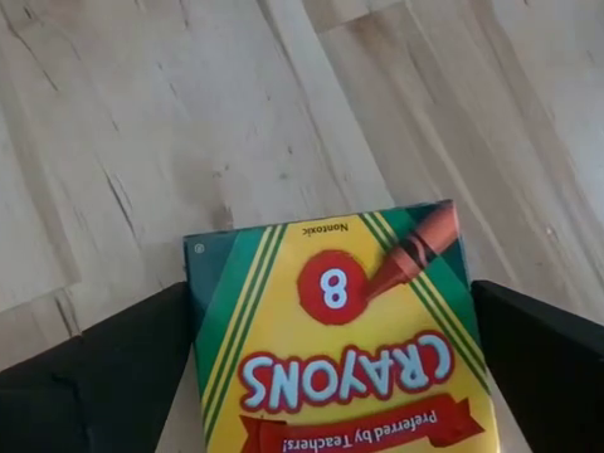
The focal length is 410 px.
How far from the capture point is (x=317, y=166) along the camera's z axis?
0.107 metres

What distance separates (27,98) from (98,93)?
1.9 cm

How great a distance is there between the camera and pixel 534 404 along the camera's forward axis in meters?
0.082

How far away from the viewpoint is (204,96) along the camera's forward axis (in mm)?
109

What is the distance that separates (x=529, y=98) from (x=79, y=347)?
122 millimetres

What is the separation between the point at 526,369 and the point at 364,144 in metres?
0.065

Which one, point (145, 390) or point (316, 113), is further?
point (316, 113)

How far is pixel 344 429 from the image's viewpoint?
0.282 ft

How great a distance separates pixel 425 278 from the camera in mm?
92

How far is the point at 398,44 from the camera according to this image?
111mm

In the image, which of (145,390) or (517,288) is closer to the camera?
(145,390)

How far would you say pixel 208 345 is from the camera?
9.0 cm

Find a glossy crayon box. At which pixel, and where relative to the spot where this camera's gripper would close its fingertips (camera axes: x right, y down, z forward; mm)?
(337,332), offset (-3, 5, -20)

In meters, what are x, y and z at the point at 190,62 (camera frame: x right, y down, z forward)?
(-0.030, -0.045, 0.110)

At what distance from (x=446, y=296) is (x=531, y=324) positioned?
0.017m

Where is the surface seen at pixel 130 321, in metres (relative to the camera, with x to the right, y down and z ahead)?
(-0.033, 0.018, 0.079)

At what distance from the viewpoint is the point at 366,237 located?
0.093 metres
